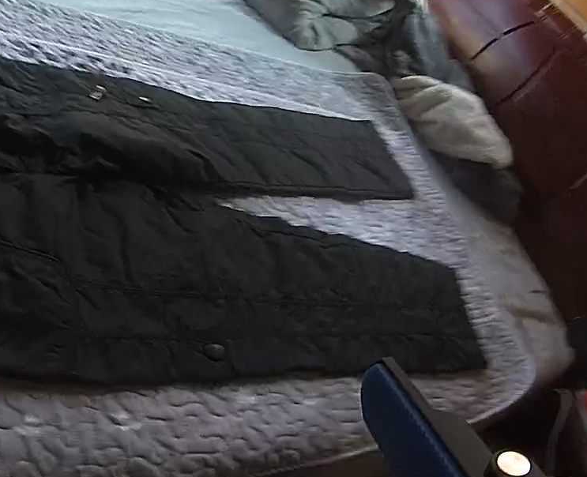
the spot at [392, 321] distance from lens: 706 millimetres
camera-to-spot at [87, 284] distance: 438 millimetres
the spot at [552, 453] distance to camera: 934 millimetres
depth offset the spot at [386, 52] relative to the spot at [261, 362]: 789 millimetres
